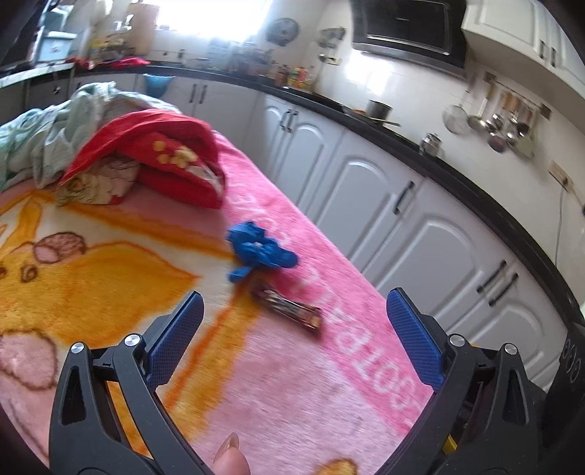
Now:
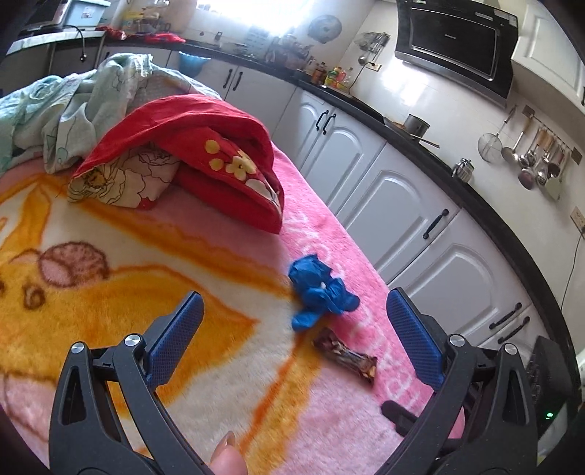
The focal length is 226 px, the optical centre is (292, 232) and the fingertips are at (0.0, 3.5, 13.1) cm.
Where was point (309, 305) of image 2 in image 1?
[246, 262]
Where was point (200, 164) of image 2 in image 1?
[152, 161]
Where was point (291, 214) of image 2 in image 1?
[240, 197]
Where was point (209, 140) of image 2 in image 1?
[157, 141]
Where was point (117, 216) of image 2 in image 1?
[93, 211]
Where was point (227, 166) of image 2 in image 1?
[172, 159]
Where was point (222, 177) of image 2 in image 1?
[168, 168]
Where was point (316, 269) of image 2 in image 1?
[250, 231]
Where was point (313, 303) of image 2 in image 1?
[248, 259]
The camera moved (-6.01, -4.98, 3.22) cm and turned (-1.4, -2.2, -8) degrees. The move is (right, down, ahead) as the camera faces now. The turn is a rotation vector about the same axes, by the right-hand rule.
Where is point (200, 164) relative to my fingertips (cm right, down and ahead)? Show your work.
Match in image 1: (152, 161)
Lens distortion: too large to triangulate
Estimated depth ≈ 20.2 cm
Right of the camera ≈ -9.0 cm
Down from the camera ≈ -6.7 cm
Offset = (right, down, depth) - fingertips = (-9.0, -6.7, 20.2) - (0.0, 3.5, 13.1) = (-9.0, -10.2, 7.1) cm
Between the fingers? no
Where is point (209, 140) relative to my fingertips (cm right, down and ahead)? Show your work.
Match in image 1: (157, 141)
Lens distortion: too large to triangulate
Estimated depth ≈ 19.8 cm
Right of the camera ≈ -8.1 cm
Down from the camera ≈ -9.1 cm
Offset = (right, down, depth) - fingertips = (-8.1, -9.1, 19.8) - (0.0, 3.5, 13.1) = (-8.1, -12.6, 6.7) cm
Between the fingers? no
